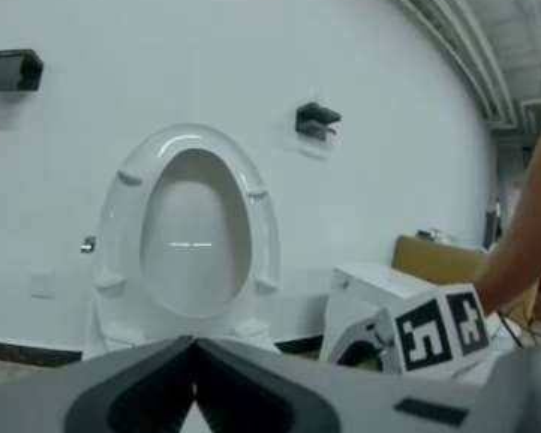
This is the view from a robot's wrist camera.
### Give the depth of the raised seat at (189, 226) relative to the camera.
17.0 inches

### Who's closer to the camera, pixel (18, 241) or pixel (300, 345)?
pixel (18, 241)

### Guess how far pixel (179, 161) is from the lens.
15.7 inches

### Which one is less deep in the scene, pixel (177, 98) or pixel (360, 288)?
pixel (177, 98)

